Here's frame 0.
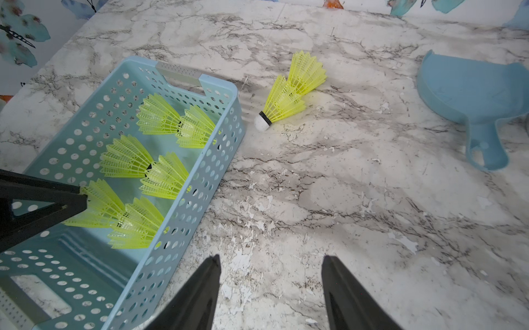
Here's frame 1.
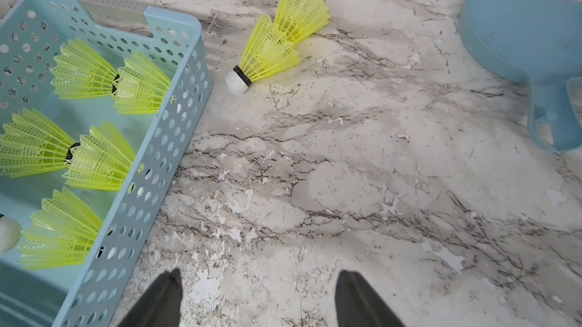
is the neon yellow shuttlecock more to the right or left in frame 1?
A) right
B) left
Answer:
B
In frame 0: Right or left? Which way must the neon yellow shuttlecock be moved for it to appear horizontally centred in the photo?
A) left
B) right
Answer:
B
